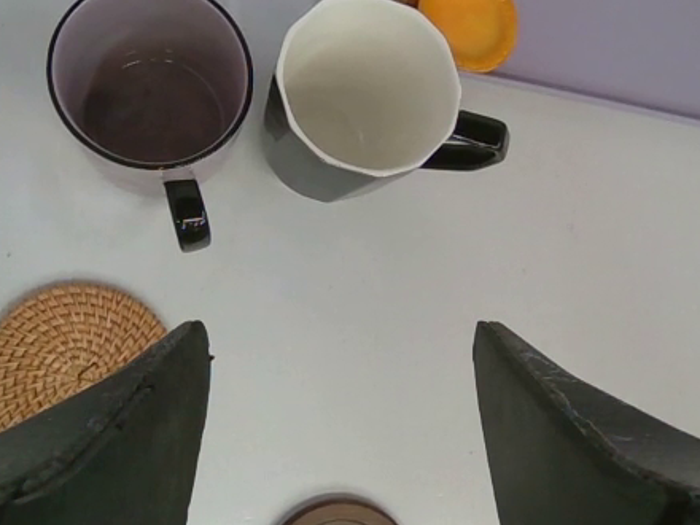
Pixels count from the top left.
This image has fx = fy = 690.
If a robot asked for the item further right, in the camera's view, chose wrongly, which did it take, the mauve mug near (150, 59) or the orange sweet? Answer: the mauve mug
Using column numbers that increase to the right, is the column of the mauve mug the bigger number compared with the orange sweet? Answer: no
